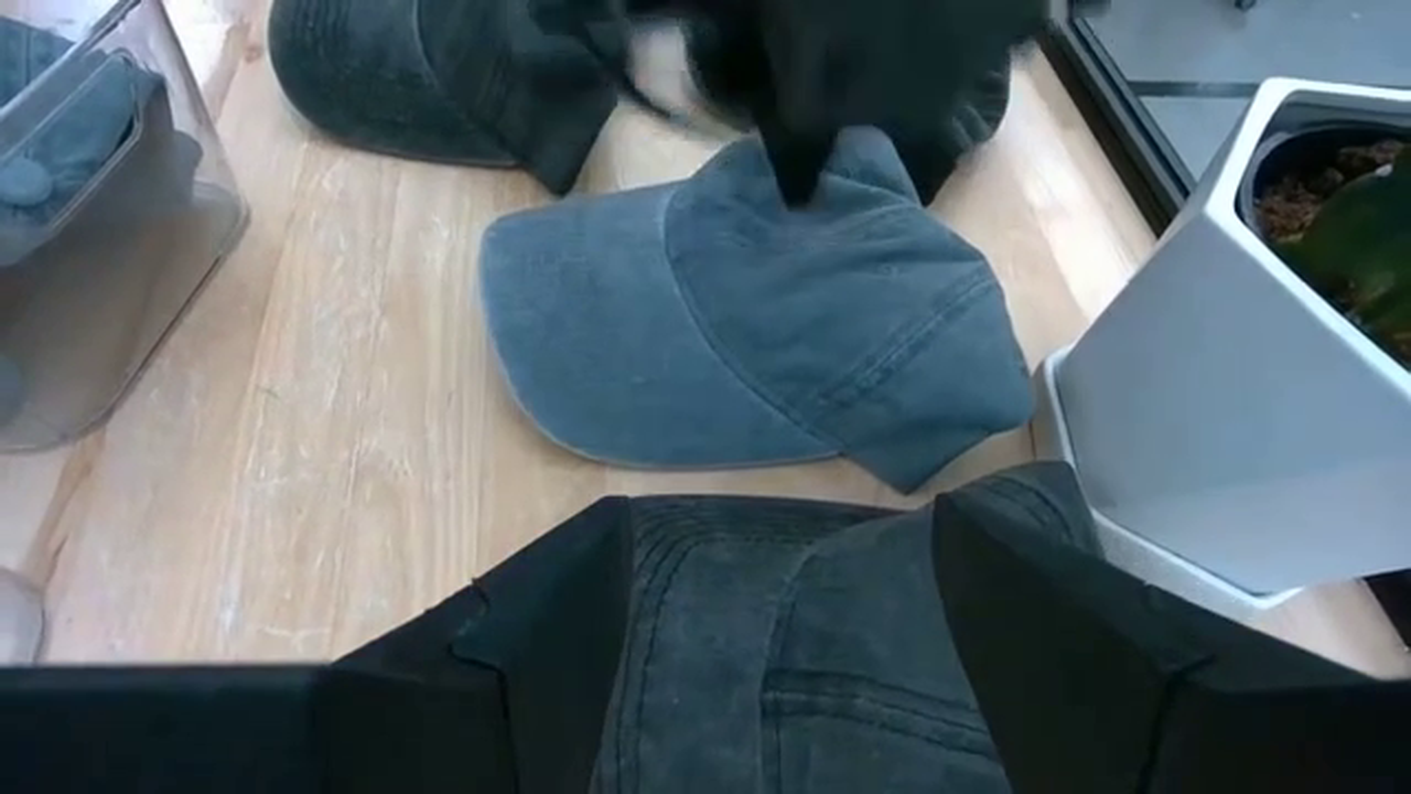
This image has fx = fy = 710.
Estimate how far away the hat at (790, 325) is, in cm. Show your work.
Actual size ≈ 18.0 cm
Edge pixels: (527, 412), (986, 262)
Size in pixels = √((986 - 527)² + (412 - 262)²) = 483 px
Depth = focal length · actual size / size in pixels = 710 · 18.0 / 483 = 26.5 cm
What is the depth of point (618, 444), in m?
0.273
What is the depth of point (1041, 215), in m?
0.377
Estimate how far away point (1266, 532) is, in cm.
21.5
